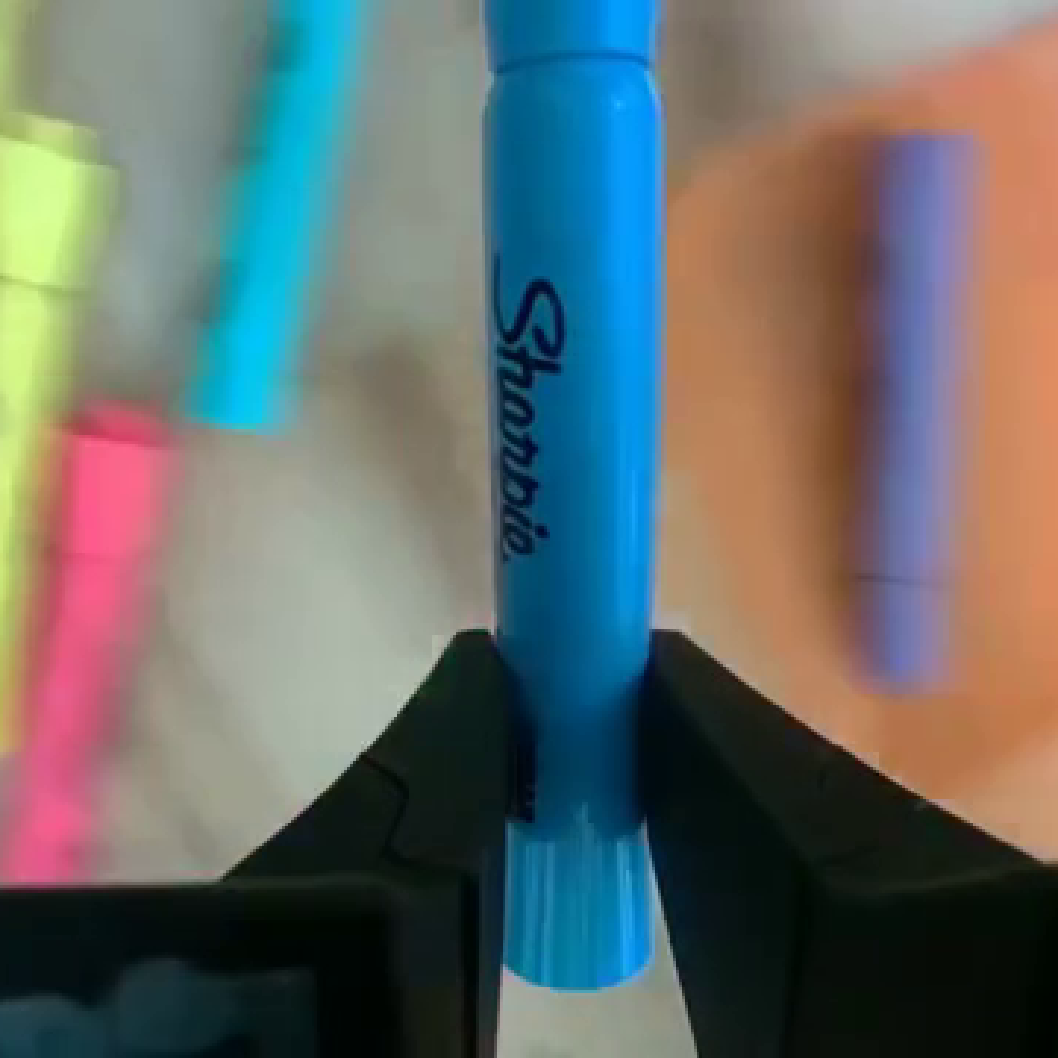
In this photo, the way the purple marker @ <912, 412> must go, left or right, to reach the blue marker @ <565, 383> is left.
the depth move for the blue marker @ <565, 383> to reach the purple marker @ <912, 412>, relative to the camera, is farther
